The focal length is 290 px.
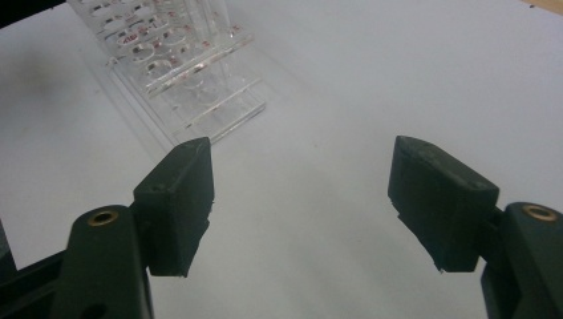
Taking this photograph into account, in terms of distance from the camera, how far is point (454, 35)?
282 mm

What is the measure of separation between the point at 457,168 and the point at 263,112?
18.6cm

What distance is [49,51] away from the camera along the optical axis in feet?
1.023

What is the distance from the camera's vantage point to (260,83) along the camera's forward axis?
0.265m

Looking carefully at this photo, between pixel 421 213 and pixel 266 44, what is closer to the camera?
pixel 421 213

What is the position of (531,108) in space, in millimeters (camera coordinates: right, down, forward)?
(200, -41, 229)

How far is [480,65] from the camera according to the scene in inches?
10.16

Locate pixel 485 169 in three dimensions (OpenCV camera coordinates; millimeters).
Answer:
(145, 7, 203)

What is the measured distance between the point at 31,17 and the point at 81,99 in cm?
18.0

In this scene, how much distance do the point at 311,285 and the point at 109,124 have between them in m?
0.213

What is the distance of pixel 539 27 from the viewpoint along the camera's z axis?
0.916 feet

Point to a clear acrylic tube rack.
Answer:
(179, 60)

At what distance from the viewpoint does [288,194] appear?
0.671ft

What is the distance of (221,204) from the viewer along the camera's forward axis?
0.204m

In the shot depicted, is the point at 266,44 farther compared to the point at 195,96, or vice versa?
the point at 266,44

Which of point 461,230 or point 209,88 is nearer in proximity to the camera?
point 461,230

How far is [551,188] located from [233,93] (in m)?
0.230

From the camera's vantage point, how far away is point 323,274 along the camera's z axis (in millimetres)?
174
